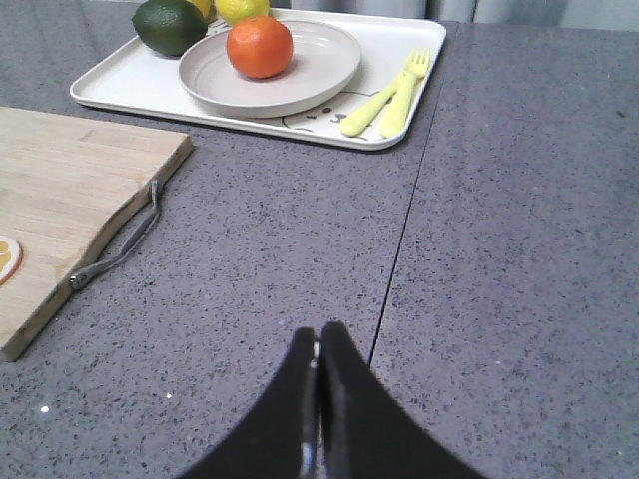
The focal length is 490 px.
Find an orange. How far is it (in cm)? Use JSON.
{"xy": [261, 40], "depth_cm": 50.7}
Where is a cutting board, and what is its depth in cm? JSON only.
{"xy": [76, 175], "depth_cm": 42.7}
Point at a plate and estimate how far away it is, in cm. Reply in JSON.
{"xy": [326, 54], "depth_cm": 58.6}
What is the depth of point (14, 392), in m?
0.302
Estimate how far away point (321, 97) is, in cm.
48.3
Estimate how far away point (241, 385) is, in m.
0.296
